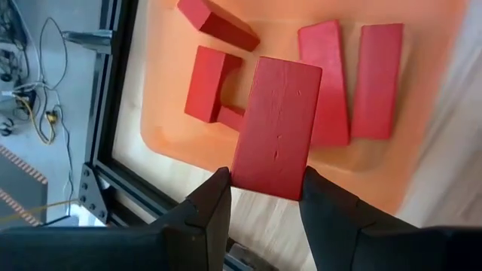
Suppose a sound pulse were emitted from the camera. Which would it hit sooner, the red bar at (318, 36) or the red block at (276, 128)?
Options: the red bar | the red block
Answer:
the red block
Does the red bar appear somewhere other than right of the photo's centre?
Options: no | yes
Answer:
no
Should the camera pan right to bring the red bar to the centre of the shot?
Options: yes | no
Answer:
yes
